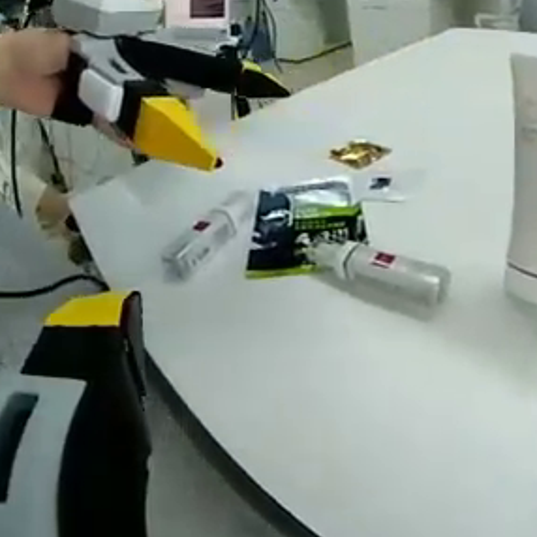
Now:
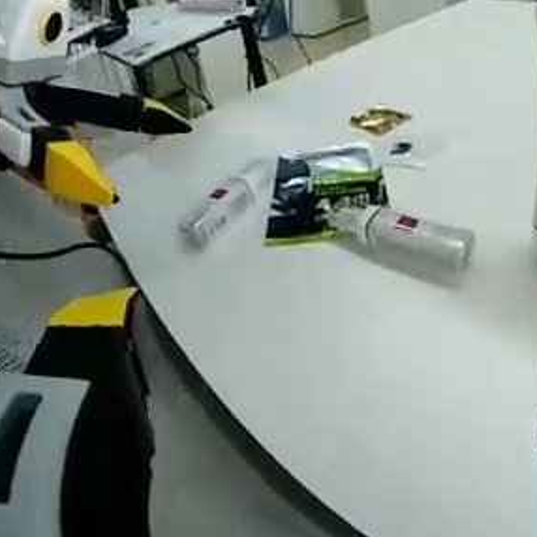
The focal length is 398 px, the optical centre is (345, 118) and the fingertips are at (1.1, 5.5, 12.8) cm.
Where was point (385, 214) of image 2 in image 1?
[363, 251]
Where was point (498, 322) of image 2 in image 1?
[474, 354]
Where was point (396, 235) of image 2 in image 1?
[373, 271]
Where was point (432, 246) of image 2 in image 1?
[408, 282]
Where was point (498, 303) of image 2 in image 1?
[473, 336]
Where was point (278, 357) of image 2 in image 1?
[259, 386]
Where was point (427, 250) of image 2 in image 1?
[402, 286]
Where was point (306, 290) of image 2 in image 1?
[285, 320]
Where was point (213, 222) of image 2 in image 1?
[195, 253]
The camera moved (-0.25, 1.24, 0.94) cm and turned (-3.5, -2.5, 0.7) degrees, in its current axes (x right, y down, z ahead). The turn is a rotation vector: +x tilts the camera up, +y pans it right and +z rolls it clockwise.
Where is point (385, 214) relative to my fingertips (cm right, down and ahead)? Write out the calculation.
Same point in image 1: (363, 251)
Lens distortion: too large to triangulate
Depth by eye ≈ 31.3 cm
Right of the camera ≈ 3.2 cm
Down from the camera ≈ 7.8 cm
From the fingertips = (right, down, depth) - fingertips = (3.2, 7.8, 31.3) - (1.1, 5.5, 12.8) = (2.1, 2.3, 18.5) cm
Between the fingers? no
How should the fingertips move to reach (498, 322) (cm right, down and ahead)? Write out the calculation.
Same point in image 1: (474, 354)
Lens distortion: too large to triangulate
Depth by eye ≈ 23.1 cm
Right of the camera ≈ 10.4 cm
Down from the camera ≈ 13.9 cm
From the fingertips = (right, down, depth) - fingertips = (10.4, 13.9, 23.1) - (1.1, 5.5, 12.8) = (9.3, 8.4, 10.3) cm
Between the fingers? no
